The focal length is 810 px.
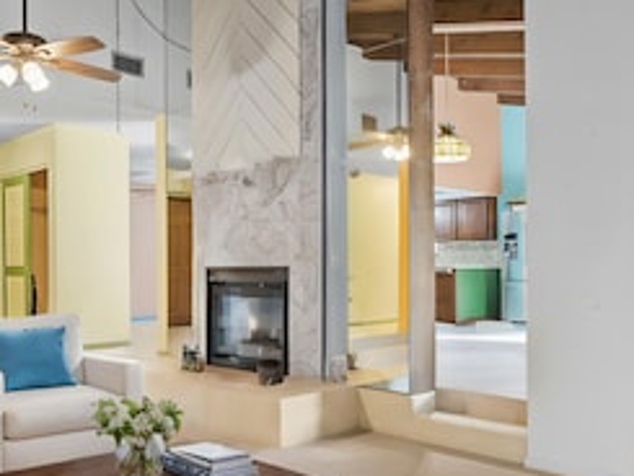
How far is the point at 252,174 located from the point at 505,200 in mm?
7098

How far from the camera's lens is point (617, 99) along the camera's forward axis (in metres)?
4.30

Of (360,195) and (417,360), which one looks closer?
(417,360)

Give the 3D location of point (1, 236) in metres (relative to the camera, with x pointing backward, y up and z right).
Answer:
(-9.38, 0.00, -3.65)

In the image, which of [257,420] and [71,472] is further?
[257,420]

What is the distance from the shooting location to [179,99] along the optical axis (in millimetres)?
7278

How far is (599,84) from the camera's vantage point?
436 centimetres

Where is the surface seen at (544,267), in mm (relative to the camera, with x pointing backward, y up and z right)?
(-4488, -171, 1256)

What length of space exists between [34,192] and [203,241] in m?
3.58

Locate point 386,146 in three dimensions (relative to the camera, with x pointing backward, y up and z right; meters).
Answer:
(-7.54, 0.83, 0.64)

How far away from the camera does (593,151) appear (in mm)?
4363

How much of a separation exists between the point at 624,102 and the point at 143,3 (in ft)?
13.9

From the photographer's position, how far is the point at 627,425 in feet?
13.8

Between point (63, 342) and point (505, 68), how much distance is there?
6.11m

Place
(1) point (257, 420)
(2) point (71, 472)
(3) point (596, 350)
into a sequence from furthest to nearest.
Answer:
(1) point (257, 420)
(3) point (596, 350)
(2) point (71, 472)

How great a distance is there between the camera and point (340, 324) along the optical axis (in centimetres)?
573

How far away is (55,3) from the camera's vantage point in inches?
244

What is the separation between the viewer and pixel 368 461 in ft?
15.5

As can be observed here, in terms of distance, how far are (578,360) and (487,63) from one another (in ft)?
16.9

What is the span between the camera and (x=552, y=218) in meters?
4.48

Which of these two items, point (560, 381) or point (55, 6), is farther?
point (55, 6)

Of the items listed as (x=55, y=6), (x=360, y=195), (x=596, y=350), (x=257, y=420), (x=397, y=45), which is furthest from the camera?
(x=360, y=195)

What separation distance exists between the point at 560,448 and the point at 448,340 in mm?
4831
